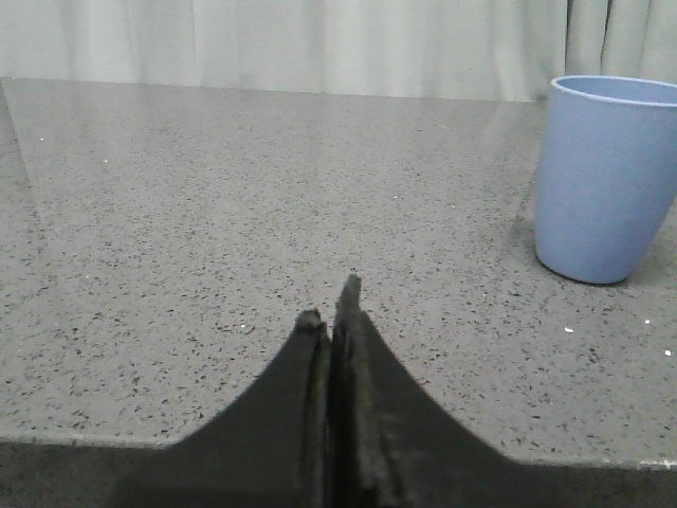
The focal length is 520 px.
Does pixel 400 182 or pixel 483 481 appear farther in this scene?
pixel 400 182

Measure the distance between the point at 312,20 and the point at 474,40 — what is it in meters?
0.227

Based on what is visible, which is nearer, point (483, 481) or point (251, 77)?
point (483, 481)

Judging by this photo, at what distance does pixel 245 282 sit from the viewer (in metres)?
0.287

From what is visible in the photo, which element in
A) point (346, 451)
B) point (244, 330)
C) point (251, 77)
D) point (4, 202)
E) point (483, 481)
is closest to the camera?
point (483, 481)

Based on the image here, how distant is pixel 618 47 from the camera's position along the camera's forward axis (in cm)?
72.8

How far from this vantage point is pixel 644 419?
0.678 feet

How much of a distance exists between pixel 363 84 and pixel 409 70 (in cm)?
6.9

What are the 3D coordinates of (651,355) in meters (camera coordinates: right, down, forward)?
(0.145, 0.058, 0.244)

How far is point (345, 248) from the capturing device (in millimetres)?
328

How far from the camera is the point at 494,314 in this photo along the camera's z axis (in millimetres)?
268

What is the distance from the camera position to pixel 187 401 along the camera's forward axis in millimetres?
206

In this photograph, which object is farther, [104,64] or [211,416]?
[104,64]

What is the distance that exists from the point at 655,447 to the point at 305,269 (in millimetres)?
184

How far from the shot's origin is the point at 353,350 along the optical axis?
0.097 m

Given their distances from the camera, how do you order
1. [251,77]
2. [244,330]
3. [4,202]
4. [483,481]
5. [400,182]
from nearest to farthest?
[483,481] < [244,330] < [4,202] < [400,182] < [251,77]

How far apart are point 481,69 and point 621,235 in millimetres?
525

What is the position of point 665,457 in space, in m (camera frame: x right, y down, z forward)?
(0.119, 0.083, 0.190)

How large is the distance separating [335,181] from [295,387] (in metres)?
0.357

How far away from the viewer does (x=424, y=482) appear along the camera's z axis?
0.060 m

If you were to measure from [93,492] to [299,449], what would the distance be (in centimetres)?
17.1

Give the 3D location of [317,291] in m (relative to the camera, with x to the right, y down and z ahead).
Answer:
(-0.012, 0.033, 0.281)

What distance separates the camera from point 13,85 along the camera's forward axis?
0.723 m
